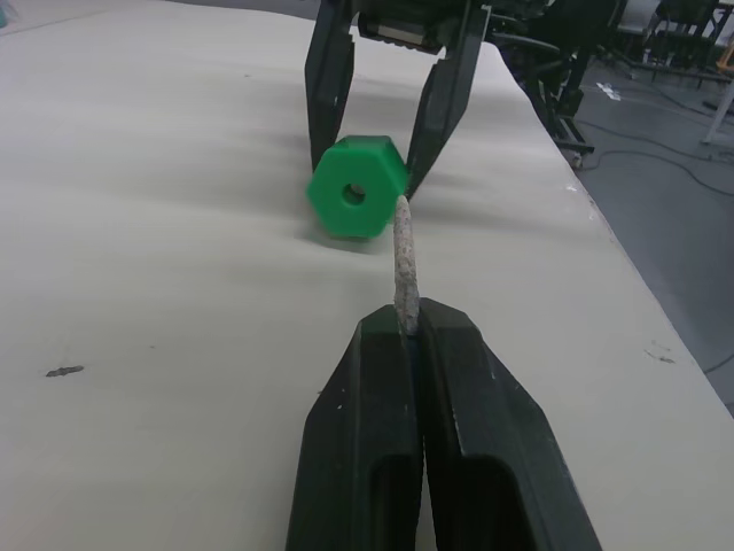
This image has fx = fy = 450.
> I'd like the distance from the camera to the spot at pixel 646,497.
About 0.095 metres.
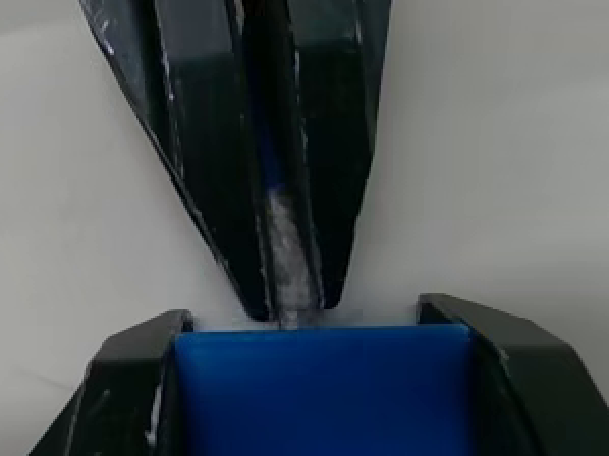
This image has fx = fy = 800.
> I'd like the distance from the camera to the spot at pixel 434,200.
About 0.108 metres.
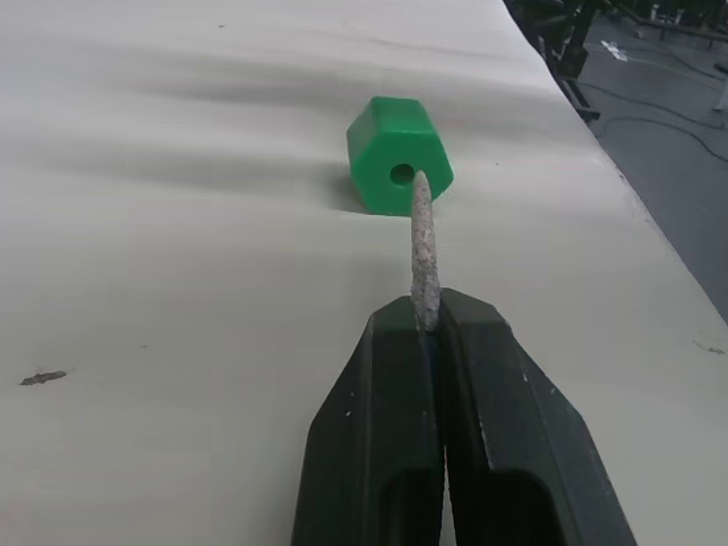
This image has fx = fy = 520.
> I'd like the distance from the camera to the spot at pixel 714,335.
About 0.140 metres.
